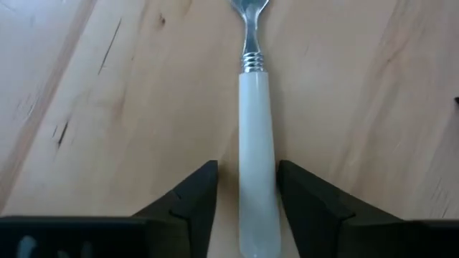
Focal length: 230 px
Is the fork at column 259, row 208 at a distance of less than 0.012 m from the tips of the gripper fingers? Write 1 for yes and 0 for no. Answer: 0
